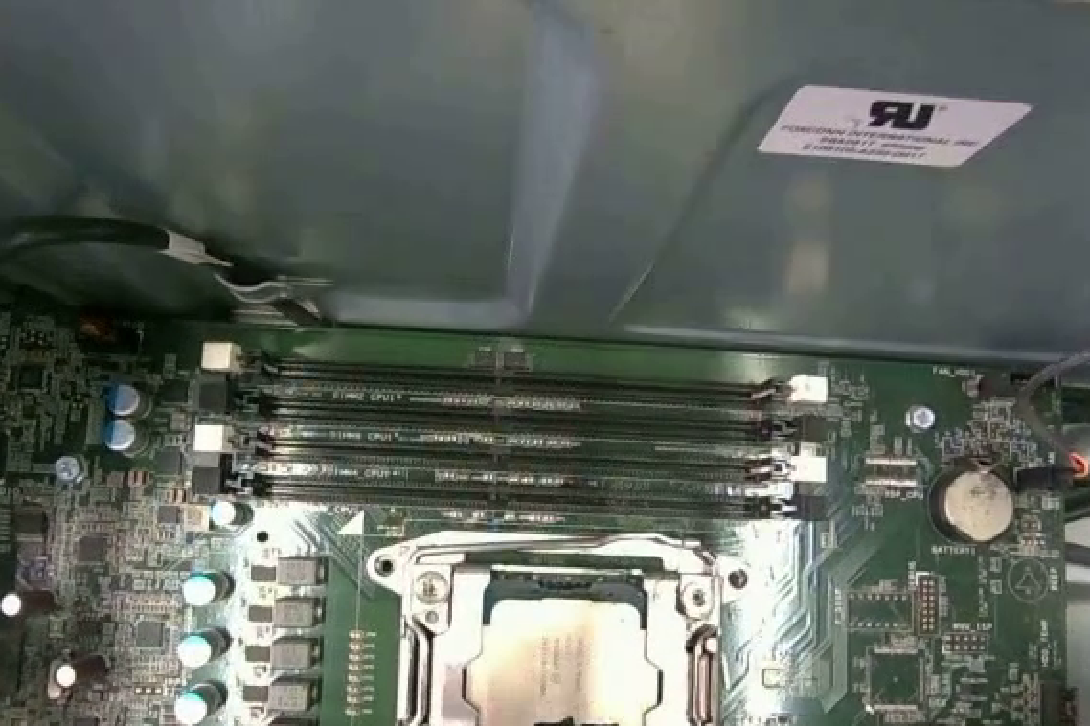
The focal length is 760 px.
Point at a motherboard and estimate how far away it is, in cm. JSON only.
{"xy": [267, 589], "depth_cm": 19.8}
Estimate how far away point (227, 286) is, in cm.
18.0
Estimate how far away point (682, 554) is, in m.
0.205
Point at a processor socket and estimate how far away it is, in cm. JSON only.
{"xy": [525, 629], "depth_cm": 19.5}
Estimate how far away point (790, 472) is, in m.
0.197
